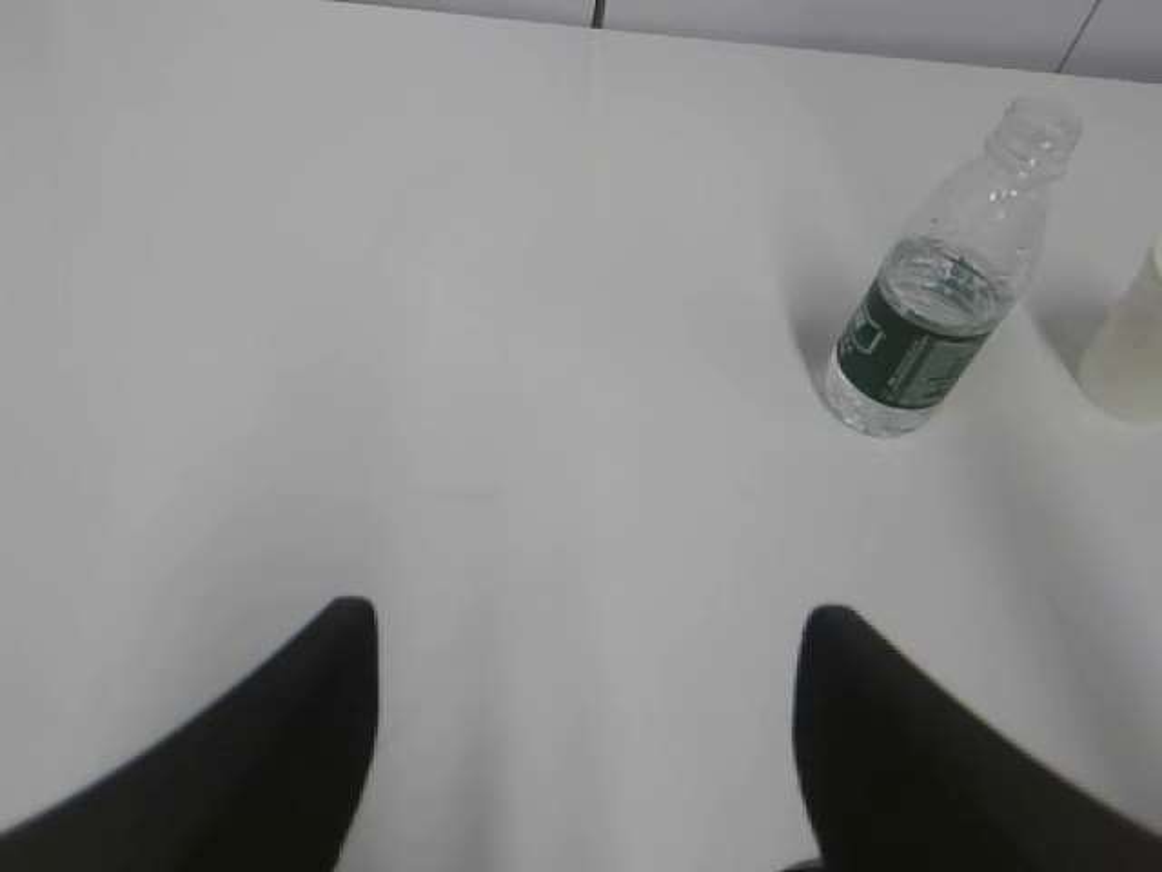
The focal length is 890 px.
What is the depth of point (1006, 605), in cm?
38.2
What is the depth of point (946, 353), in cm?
38.1
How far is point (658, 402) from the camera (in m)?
0.432
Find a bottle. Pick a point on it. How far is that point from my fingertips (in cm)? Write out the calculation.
Where the fingertips would meet: at (597, 641), depth ≈ 12.0 cm
Bottle: at (921, 309), depth ≈ 37.3 cm
Forward = object depth - fingertip depth = 37.3 - 12.0 = 25.3 cm
Right of the fingertips ≈ 13.9 cm
Down from the fingertips ≈ -7.2 cm
Total distance = √(forward² + right² + down²) = √(25.3² + 13.9² + (-7.2)²) = 29.8 cm
